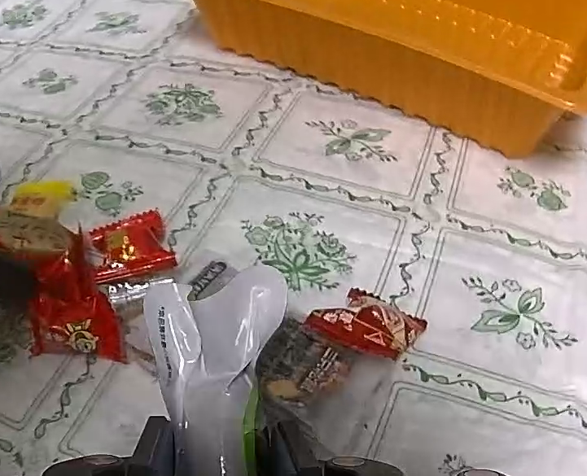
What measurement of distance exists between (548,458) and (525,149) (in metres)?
0.172

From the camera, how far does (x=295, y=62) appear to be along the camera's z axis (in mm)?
364

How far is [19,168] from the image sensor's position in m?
0.308

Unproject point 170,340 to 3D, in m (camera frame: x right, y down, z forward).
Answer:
(-0.029, 0.025, 0.143)

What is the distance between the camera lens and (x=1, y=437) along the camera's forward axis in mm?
196

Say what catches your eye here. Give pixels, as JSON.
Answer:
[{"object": "clear plastic packet", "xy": [214, 368]}]

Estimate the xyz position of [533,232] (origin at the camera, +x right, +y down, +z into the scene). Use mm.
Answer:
(116, -4, 279)

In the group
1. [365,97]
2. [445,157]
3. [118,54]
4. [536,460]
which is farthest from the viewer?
[118,54]

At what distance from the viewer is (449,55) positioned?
10.95 inches

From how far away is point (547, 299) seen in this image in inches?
9.84

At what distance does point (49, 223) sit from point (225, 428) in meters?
0.132

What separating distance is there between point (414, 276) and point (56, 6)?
38.3 centimetres

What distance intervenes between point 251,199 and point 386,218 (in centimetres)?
6.4

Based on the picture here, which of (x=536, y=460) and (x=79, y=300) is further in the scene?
(x=79, y=300)

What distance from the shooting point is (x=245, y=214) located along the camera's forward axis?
0.929ft

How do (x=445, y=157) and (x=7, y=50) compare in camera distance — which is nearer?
(x=445, y=157)

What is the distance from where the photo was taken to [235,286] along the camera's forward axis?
0.493 ft

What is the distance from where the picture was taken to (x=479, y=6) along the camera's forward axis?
43.5 cm
